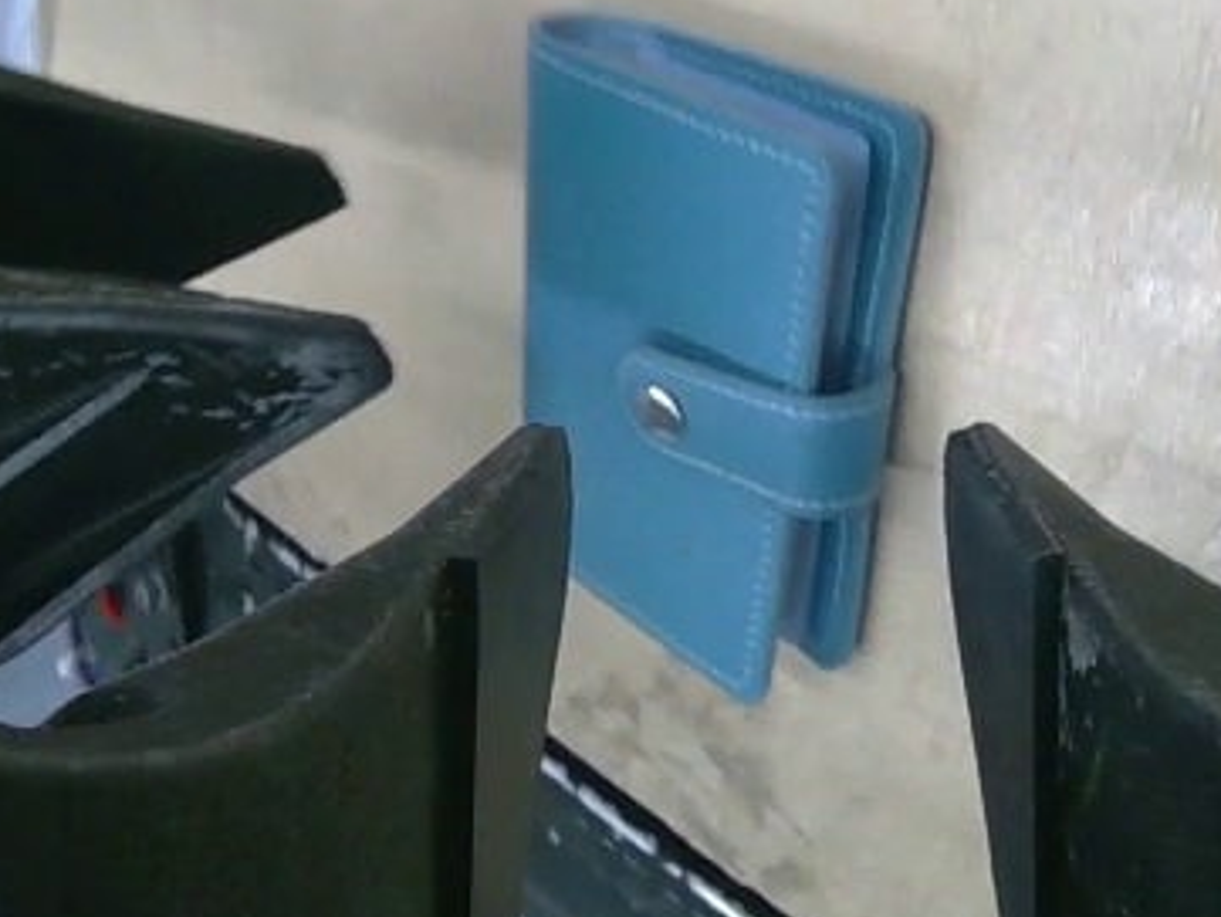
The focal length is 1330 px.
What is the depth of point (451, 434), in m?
0.318
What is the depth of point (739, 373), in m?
0.211
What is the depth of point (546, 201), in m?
0.235
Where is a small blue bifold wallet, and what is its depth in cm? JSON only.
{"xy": [725, 204], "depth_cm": 20.3}
